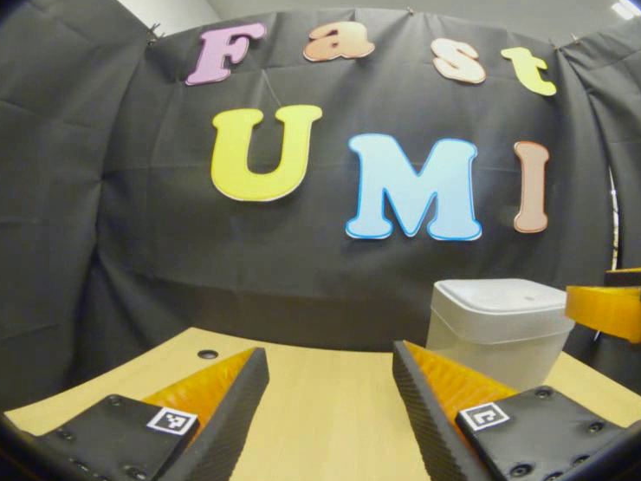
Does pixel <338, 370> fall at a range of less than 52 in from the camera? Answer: yep
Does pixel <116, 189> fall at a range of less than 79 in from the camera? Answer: yep
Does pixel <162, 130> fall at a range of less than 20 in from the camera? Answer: nope
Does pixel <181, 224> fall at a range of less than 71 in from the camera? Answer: yep
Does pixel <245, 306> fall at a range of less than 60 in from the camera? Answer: yep
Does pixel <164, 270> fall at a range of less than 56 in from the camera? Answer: yep
